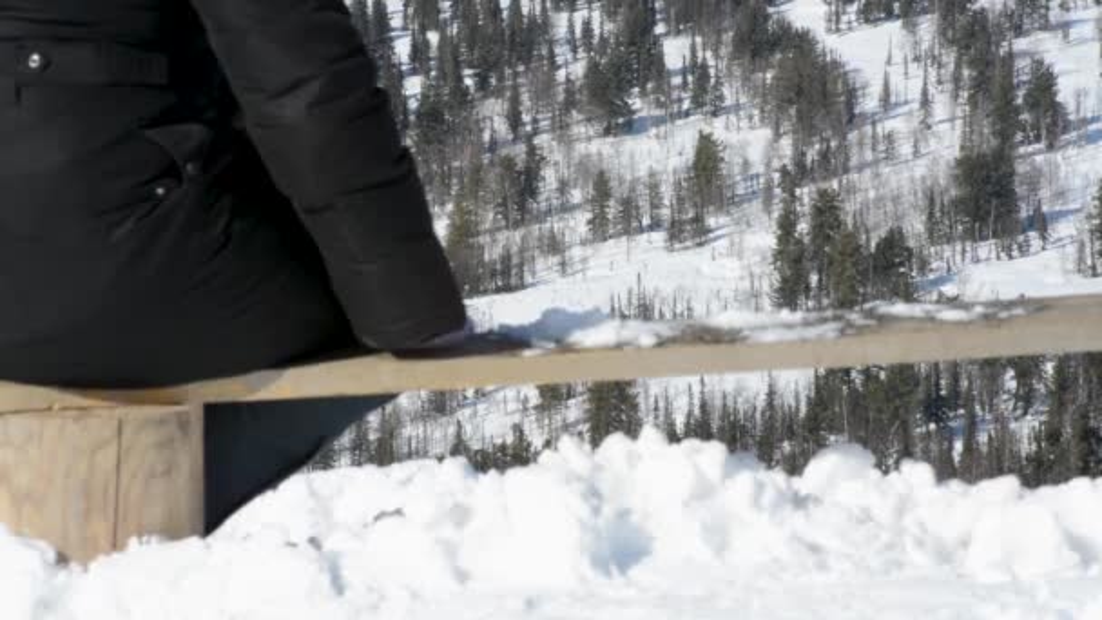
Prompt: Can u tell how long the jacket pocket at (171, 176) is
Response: About 0.16 meters.

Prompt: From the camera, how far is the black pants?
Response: About 3.00 meters.

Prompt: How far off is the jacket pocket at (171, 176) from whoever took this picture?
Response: About 2.71 meters.

